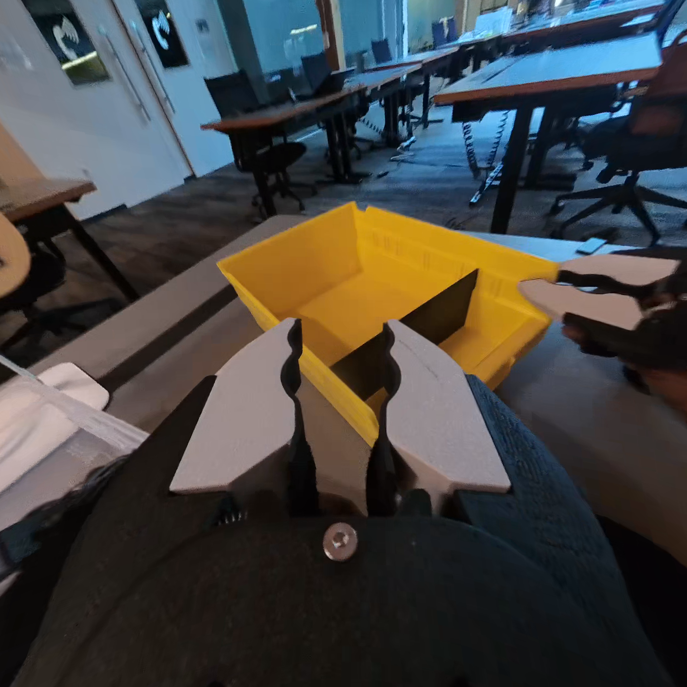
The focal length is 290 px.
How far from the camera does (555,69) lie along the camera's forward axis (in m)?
1.199

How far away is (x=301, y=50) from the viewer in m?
4.458

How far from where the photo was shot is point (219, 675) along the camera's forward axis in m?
0.037

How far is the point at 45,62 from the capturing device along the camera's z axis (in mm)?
2929

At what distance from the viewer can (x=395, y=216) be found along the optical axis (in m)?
0.360

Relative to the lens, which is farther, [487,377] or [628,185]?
[628,185]

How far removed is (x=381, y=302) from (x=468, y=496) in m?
0.359

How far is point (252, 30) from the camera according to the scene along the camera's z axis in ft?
12.861

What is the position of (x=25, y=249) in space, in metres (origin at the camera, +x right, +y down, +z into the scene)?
(-0.321, -0.095, 0.291)

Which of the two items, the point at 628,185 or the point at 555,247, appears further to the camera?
the point at 628,185

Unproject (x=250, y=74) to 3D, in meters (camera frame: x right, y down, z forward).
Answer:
(-1.393, -4.023, 4.306)

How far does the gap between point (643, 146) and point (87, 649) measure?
81.77 inches

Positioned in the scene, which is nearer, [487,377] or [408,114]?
[487,377]

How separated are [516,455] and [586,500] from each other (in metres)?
0.212

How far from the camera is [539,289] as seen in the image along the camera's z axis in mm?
244

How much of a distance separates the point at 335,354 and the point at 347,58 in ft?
20.328

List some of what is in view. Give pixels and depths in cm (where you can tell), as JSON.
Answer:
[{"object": "grey table", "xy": [580, 420], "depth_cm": 24.8}, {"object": "yellow bin", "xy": [334, 267], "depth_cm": 43.9}, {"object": "clear plastic box", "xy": [44, 427]}, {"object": "black divider", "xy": [442, 308], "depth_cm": 29.2}]

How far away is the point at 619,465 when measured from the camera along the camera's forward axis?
0.219 metres
